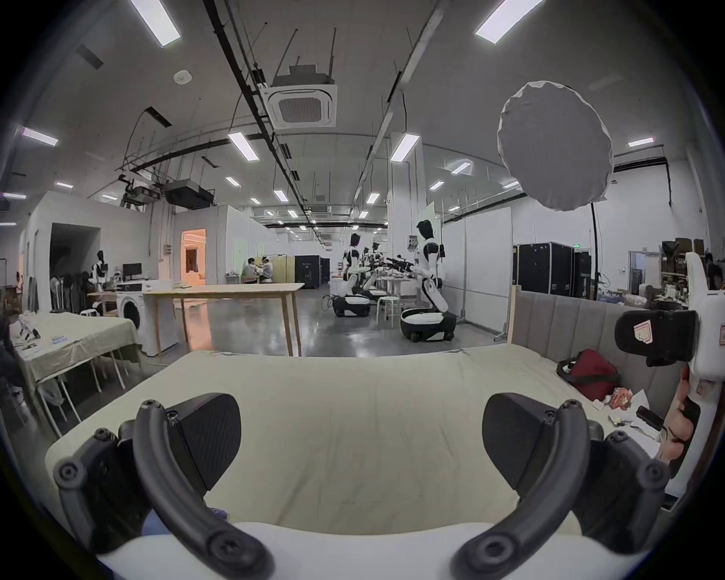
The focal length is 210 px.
Prompt: What's the camera's distance to the surface at (300,156) (centimeters)? Round it. Reply in plain English.
Response: Roughly 650 cm from the viewpoint.

Prompt: Camera-to-surface at (218,315) range (centimeters)? Round it. Reply in plain English.
Response: Maybe 400 cm.

Prompt: Camera-to-surface at (367,125) range (centimeters)? Round it. Reply in plain English.
Response: The camera is 485 cm from the surface at (367,125).

